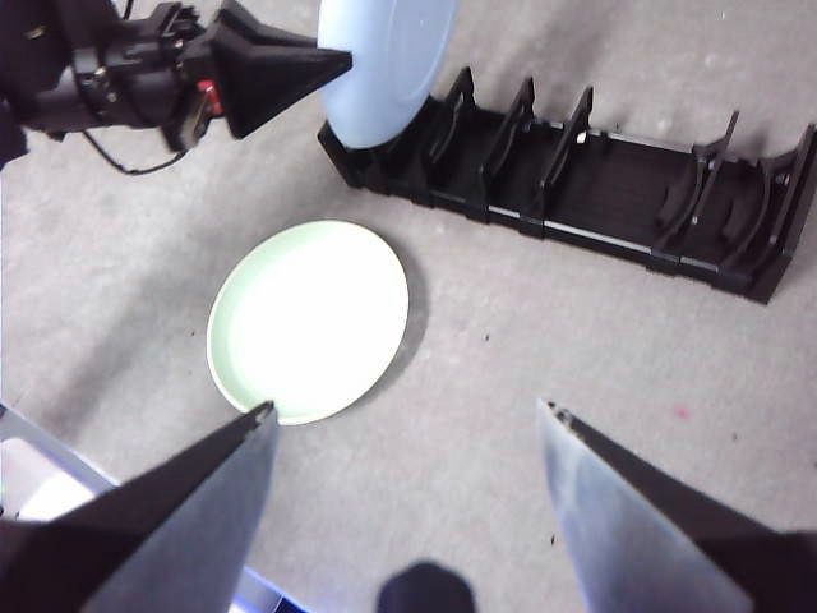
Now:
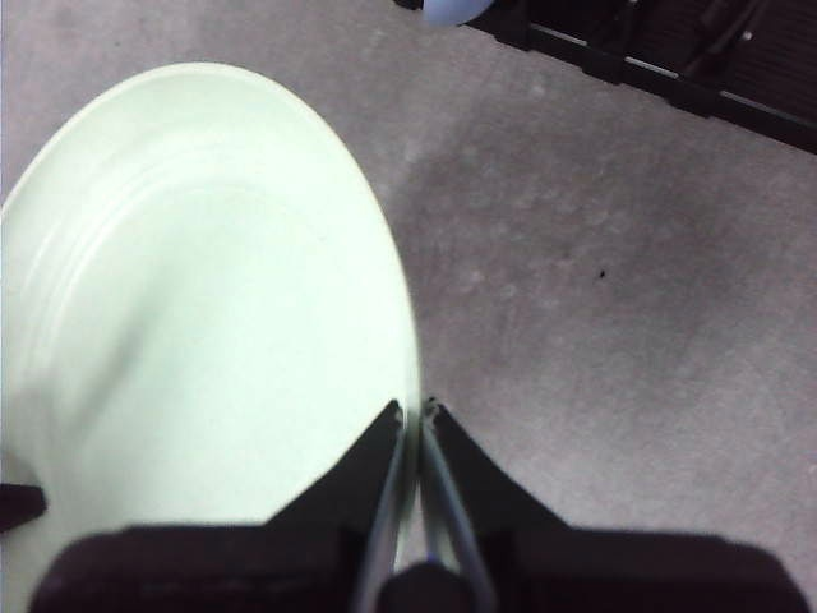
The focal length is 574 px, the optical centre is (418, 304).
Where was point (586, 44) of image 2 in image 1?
[464, 201]
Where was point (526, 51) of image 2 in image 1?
[431, 208]
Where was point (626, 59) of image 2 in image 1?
[489, 208]
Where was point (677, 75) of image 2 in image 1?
[519, 215]
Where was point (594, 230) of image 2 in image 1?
[480, 310]
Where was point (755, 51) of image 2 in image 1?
[564, 201]
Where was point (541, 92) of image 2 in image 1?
[442, 231]
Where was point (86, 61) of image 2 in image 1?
[122, 228]
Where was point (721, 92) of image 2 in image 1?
[545, 222]
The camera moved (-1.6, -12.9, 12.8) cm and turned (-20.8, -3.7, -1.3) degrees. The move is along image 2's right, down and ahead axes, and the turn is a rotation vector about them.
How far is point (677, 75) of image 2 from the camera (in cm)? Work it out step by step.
In image 1: (519, 215)
Lens distortion: small
Corrected for the turn = (519, 215) rotated by (20.8, 3.7, 1.3) degrees = (580, -22)
Shift in x = 580 - 677 = -97 px
Pixels from centre = 580 - 418 = 162 px
Depth = (focal length * move right - pixels from centre * move ahead) / shift = (574 * (-1.6) - 162 * 12.8) / (-97) = (-918.4 - 2073.6) / (-97) = -2992 / (-97) = 30.8 cm
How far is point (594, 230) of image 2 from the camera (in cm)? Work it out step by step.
In image 1: (480, 310)
Lens distortion: small
Corrected for the turn = (480, 310) rotated by (20.8, 3.7, 1.3) degrees = (526, 94)
Shift in y = 94 - 230 = -136 px
Pixels from centre = 94 - 304 = -210 px
Depth = (focal length * move down - pixels from centre * move ahead) / shift = (574 * (-12.9) - (-210) * 12.8) / (-136) = (-7404.6 - (-2688)) / (-136) = -4716.6 / (-136) = 34.7 cm
